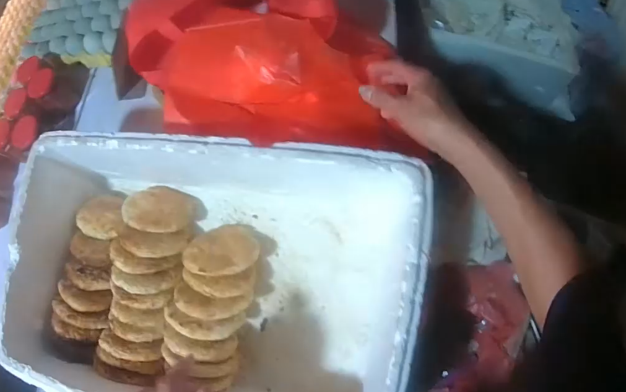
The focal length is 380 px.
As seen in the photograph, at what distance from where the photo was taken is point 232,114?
0.479 meters

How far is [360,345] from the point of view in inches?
19.43

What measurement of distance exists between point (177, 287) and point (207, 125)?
0.219 meters

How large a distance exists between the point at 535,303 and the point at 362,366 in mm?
259

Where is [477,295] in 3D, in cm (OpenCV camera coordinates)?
(25.7, 14.4, 53.0)

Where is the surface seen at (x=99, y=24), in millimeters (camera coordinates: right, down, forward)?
(-411, -360, 625)

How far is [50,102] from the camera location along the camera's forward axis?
575mm

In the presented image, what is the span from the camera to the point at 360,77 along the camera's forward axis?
1.658 feet

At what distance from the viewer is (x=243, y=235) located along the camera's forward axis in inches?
20.30

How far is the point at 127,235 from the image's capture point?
47.2cm

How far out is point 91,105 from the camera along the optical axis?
634 millimetres

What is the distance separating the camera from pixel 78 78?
0.646 meters

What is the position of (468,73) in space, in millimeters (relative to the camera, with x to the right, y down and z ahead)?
(423, -323, 919)

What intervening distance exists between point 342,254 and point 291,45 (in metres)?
0.292

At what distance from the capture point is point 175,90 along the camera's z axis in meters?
0.488
